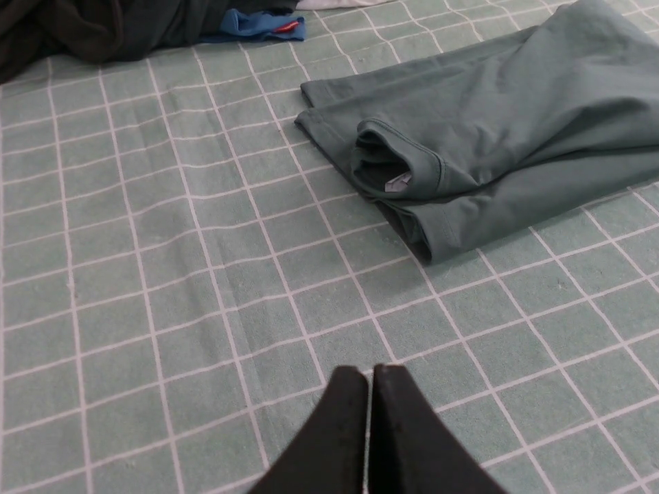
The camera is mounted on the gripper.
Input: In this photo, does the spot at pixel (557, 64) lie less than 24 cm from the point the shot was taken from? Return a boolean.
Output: false
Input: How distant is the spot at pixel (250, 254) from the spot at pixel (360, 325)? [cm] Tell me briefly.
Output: Best guess: 10.5 cm.
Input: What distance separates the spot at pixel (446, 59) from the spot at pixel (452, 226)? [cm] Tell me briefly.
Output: Approximately 25.9 cm.
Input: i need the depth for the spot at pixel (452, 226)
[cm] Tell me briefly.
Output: The spot at pixel (452, 226) sits about 43.8 cm away.
